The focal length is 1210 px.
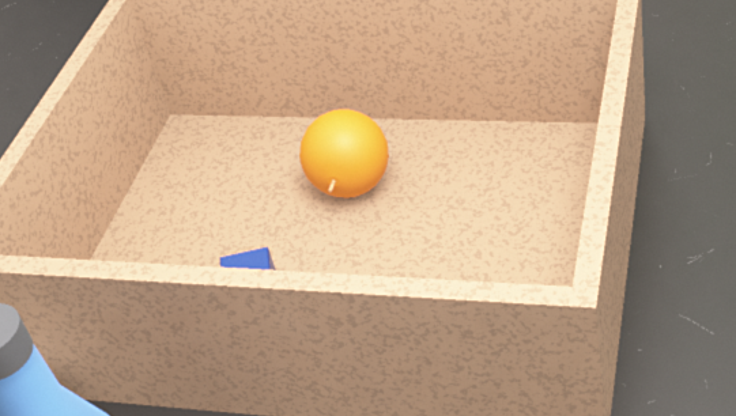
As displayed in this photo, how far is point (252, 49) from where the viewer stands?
3.068 feet

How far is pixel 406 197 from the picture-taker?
88.1cm

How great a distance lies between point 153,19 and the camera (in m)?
0.94

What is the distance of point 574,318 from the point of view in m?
0.63

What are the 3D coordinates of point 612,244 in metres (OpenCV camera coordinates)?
(0.142, 0.021, 0.696)

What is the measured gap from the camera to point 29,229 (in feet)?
2.68

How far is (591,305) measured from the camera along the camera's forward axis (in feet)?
2.04

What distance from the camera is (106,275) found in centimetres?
70.4

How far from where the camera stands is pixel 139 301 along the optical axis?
71.0 centimetres

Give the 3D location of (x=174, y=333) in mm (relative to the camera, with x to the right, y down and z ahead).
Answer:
(-114, 74, 724)

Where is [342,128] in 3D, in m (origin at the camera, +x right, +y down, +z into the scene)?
(-0.018, -0.056, 0.852)

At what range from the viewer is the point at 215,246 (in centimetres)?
87.9
